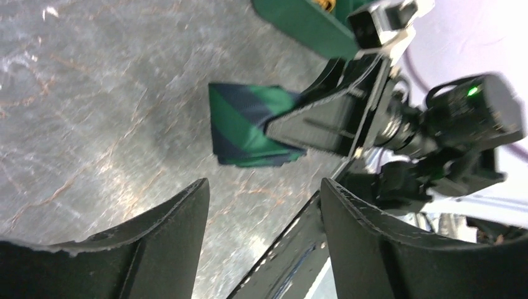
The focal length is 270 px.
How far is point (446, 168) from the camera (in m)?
0.303
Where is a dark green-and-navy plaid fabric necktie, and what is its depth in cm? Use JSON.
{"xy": [246, 105], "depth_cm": 22.2}
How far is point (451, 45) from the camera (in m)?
0.574
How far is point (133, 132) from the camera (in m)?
0.254
